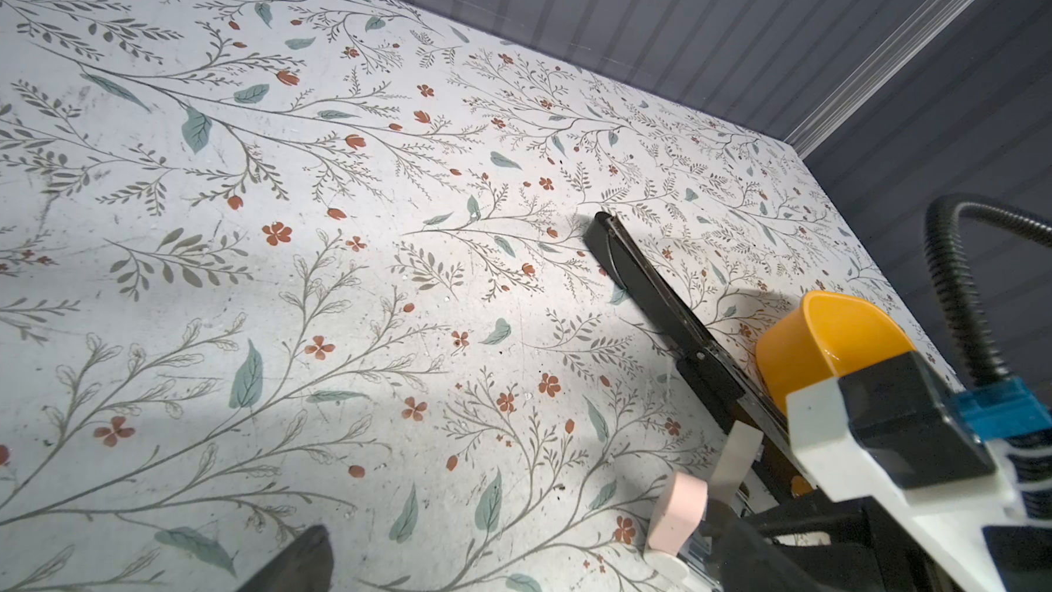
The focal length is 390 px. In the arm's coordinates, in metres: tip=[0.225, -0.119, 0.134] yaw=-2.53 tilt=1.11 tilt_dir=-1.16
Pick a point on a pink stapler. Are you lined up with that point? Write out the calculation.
Pink stapler: pixel (680, 504)
Spot straight below the gripper: (424, 581)
Offset right in the picture ≈ 0.111 m
Offset up in the picture ≈ 0.029 m
Picture right, in the arm's axes = (cos(yaw), sin(yaw)) = (cos(-2.53), sin(-2.53)) = (-0.819, -0.574)
Picture up, in the arm's axes = (-sin(yaw), cos(yaw)) = (0.574, -0.819)
Move = offset right · picture right + offset up · picture up = 0.111 · (-0.819, -0.574) + 0.029 · (0.574, -0.819) = (-0.074, -0.087) m
Goal = tip + move = (0.225, -0.119) + (-0.074, -0.087) = (0.151, -0.206) m
Distance to move = √((-0.074)² + (-0.087)²) = 0.114 m
Lined up (within 0.02 m)? 0.114 ≥ 0.02, so no
